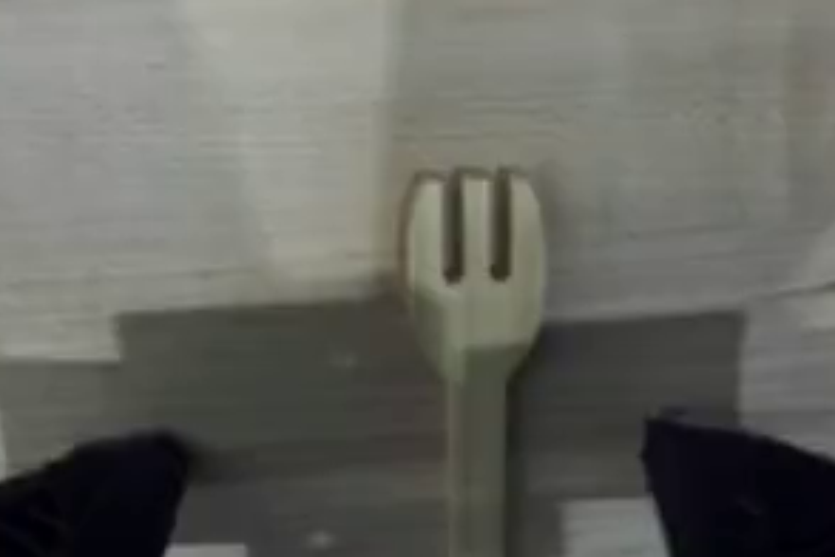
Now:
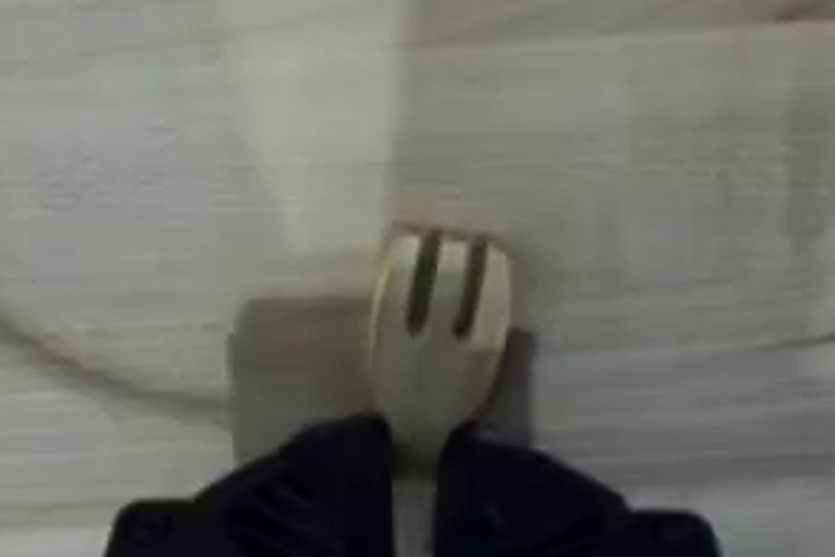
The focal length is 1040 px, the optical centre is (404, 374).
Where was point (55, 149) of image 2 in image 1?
[48, 86]
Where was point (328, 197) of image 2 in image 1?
[324, 138]
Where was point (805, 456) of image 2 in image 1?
[805, 411]
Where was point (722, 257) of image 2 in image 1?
[721, 202]
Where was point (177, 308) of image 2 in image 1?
[171, 254]
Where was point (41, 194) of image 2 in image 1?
[33, 134]
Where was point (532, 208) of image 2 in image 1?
[530, 151]
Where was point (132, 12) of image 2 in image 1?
out of view
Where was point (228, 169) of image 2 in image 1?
[224, 108]
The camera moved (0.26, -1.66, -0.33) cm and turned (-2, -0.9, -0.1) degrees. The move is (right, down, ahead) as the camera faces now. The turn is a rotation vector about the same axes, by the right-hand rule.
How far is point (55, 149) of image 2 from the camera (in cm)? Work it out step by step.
Match in image 1: (48, 86)
Lens distortion: small
With the camera's turn undone = (48, 86) rotated by (2, 0.9, 0.1) degrees = (63, 48)
Shift in y = 48 − 149 = -101 px
Pixels from centre = 48 − 374 = -326 px
Depth = (focal length × move down − pixels from centre × move ahead) ÷ shift = (1040 × (-1.66) − (-326) × (-0.33)) ÷ (-101) = (-1726.4 − 107.58) ÷ (-101) = -1833.98 ÷ (-101) = 18.2 cm
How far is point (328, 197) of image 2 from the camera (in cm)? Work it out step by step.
Match in image 1: (324, 138)
Lens distortion: small
With the camera's turn undone = (324, 138) rotated by (2, 0.9, 0.1) degrees = (340, 100)
Shift in y = 100 − 197 = -97 px
Pixels from centre = 100 − 374 = -274 px
Depth = (focal length × move down − pixels from centre × move ahead) ÷ shift = (1040 × (-1.66) − (-274) × (-0.33)) ÷ (-97) = (-1726.4 − 90.42) ÷ (-97) = -1816.82 ÷ (-97) = 18.7 cm
